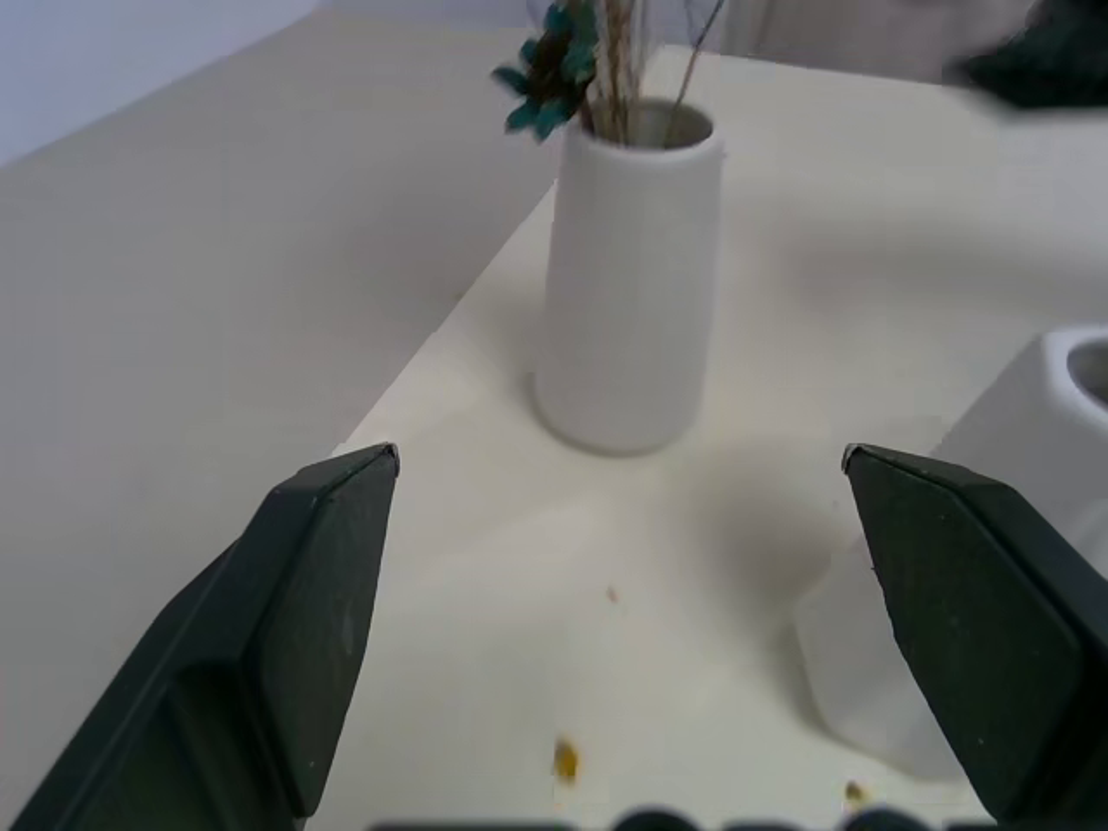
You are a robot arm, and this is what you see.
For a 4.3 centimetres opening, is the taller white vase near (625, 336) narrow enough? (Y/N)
N

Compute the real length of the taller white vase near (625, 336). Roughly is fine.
15 centimetres

